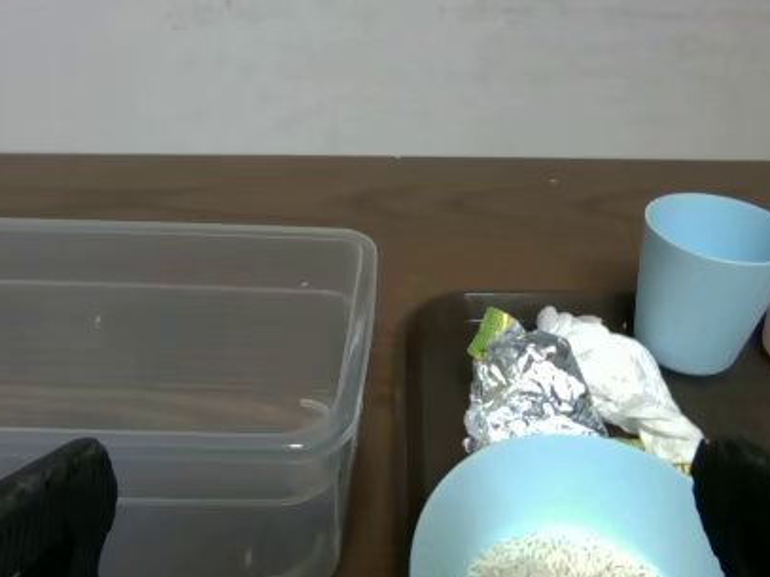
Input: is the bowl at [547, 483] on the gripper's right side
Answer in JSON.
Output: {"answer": true}
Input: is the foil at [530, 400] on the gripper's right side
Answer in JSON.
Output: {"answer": true}
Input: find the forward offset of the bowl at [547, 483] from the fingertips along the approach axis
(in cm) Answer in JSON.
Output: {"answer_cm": 11}
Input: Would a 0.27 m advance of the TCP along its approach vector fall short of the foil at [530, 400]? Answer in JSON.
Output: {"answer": false}
